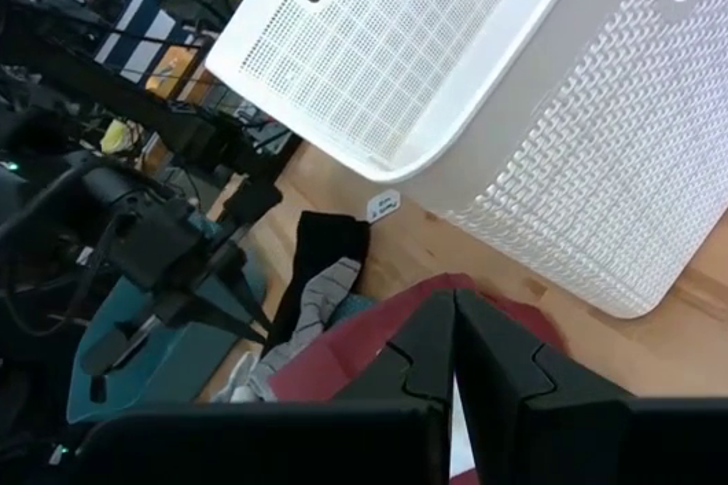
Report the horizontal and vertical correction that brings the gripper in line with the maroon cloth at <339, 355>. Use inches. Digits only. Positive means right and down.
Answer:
-2.7, 5.6
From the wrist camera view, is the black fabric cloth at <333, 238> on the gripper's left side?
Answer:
yes
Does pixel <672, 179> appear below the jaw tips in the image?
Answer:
no
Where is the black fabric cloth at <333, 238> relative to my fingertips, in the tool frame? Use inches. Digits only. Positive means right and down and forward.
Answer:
-4.2, 4.7, 14.4
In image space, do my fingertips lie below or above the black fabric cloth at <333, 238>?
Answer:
below
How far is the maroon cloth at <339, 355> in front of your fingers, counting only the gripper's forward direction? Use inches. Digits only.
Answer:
7.2
